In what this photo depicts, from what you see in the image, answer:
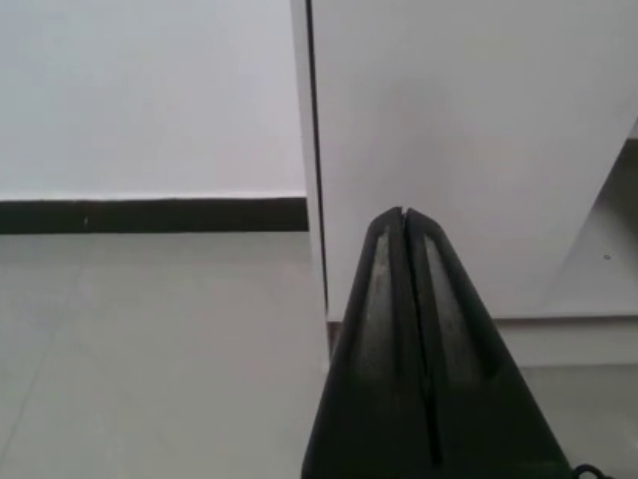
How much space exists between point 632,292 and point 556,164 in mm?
246

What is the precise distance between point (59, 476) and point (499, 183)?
50.5 cm

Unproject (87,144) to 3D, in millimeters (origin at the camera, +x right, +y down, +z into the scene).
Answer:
(-268, -111, 607)

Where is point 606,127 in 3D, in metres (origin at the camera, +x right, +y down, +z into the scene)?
(0.189, -0.074, 0.315)

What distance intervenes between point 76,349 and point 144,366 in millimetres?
86

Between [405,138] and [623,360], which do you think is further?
[623,360]

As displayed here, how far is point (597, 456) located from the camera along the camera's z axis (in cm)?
50.9

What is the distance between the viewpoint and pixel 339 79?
0.963 ft

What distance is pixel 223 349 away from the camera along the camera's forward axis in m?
0.595

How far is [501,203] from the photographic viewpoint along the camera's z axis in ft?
1.201

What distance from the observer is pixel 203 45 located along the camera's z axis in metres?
0.521

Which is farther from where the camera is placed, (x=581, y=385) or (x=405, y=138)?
(x=581, y=385)

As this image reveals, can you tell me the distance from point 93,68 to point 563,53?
46.4 cm

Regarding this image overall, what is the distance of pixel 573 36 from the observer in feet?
0.892

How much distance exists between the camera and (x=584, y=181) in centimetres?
35.0

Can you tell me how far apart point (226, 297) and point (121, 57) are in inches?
11.45

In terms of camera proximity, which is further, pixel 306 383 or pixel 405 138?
pixel 306 383

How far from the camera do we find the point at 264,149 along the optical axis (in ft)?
1.987

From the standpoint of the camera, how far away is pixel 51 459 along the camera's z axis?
0.528 metres

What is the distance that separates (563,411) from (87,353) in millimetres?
549

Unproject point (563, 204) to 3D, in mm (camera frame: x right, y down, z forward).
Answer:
(186, -27, 367)
